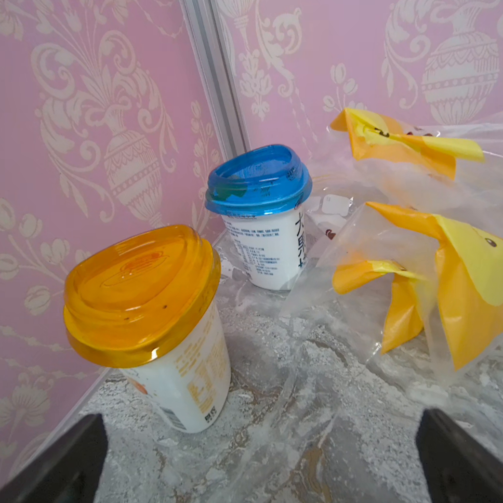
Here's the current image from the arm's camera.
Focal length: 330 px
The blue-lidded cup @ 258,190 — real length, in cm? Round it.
~11 cm

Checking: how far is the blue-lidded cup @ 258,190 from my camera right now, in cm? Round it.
~26 cm

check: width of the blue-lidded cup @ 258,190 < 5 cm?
No

